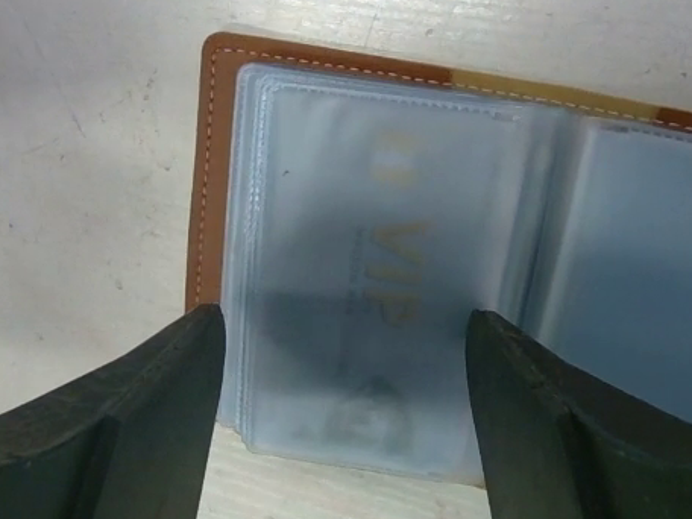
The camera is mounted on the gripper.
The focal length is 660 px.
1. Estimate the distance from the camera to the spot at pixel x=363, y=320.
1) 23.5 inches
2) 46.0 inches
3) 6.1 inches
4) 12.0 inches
3
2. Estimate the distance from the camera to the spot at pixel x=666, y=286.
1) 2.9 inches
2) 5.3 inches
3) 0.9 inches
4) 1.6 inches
2
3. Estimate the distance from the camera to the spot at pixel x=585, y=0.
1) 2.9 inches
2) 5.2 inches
2
